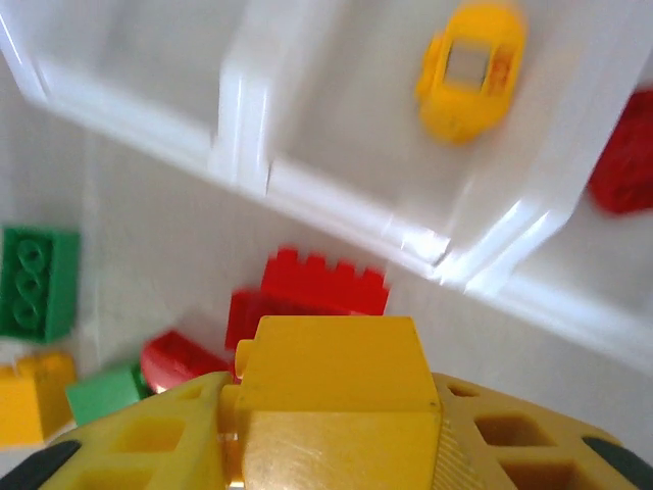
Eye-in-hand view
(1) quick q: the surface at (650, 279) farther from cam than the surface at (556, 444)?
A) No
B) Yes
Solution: B
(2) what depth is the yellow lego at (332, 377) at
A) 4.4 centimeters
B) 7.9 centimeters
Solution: B
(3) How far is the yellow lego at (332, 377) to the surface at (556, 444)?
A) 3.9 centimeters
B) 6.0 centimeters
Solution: A
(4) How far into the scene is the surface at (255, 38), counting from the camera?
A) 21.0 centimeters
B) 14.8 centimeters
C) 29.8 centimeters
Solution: B
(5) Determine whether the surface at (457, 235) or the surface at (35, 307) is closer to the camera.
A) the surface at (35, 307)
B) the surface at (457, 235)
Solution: B
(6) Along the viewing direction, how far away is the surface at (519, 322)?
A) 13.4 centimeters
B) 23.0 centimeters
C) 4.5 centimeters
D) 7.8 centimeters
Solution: B
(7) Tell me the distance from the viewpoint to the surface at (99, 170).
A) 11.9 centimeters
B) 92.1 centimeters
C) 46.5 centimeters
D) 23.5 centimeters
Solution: D
